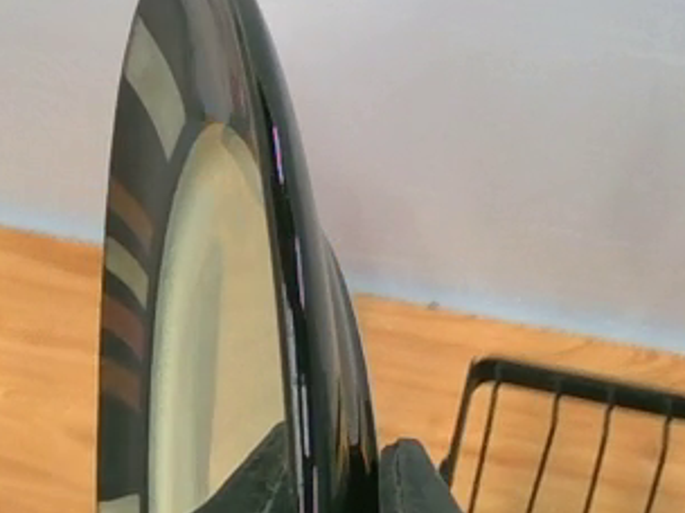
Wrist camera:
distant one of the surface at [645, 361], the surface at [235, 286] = The surface at [645, 361].
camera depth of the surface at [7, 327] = 0.733 m.
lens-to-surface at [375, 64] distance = 0.600 m.
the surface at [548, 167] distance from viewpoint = 0.620 m.
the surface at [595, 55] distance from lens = 0.553 m.
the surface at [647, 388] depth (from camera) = 0.383 m.
